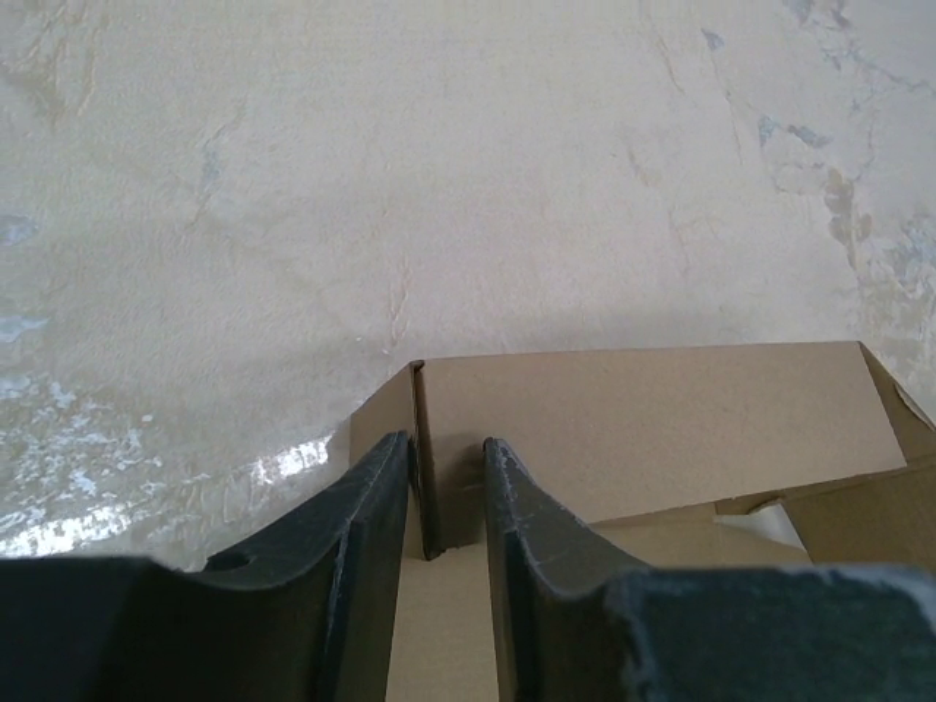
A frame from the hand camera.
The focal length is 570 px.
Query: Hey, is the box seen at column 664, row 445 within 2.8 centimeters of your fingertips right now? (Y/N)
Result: N
